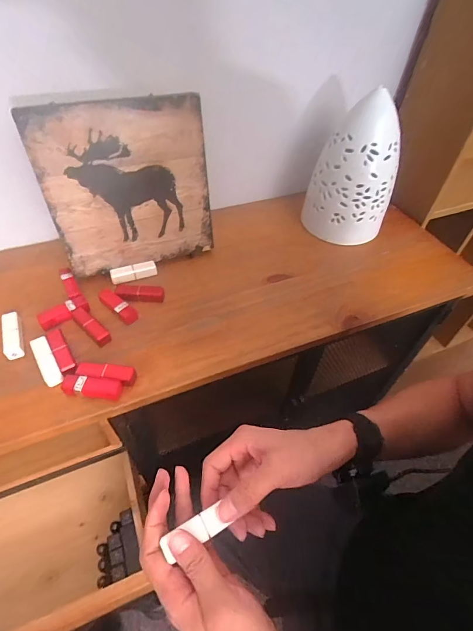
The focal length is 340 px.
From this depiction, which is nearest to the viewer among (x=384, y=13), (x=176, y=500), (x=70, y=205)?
(x=176, y=500)

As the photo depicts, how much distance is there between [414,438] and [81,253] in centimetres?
56.0

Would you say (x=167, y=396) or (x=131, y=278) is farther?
(x=131, y=278)

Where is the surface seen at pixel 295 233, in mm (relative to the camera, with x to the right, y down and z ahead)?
(129, -179, 746)

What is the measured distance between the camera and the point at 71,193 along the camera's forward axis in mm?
514

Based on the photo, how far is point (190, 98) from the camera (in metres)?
0.51

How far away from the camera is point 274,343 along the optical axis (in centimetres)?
53.6

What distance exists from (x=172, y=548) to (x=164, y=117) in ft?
1.78

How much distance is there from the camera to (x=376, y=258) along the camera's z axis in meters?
0.70

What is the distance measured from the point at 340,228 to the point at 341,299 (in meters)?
0.18

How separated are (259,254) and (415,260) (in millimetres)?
320

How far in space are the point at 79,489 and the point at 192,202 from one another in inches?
22.90

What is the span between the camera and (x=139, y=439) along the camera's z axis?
75.4 centimetres

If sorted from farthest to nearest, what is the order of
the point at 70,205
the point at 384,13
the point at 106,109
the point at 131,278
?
the point at 384,13 → the point at 131,278 → the point at 70,205 → the point at 106,109

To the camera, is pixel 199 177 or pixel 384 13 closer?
pixel 199 177

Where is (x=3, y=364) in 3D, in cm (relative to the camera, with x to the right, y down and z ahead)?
(-33.1, 6.9, 48.3)

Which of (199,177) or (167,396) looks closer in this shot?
(167,396)

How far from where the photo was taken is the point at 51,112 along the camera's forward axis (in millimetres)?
456

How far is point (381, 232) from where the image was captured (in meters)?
0.75

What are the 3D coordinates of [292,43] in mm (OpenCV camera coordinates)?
(93, -447, 558)

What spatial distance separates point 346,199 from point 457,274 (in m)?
0.26

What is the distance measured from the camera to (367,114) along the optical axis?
2.062ft

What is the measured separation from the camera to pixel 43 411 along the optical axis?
0.44 meters
